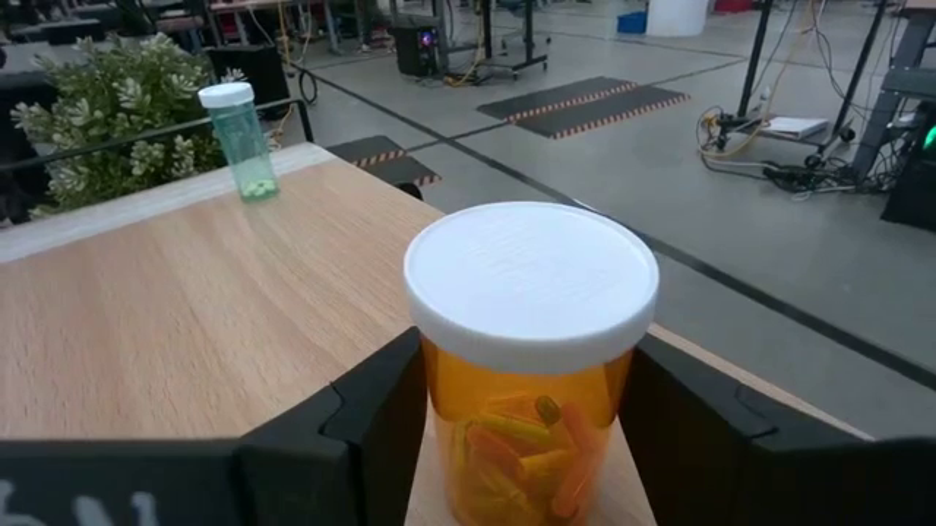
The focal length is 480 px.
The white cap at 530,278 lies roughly 2.8cm from the fingertips.
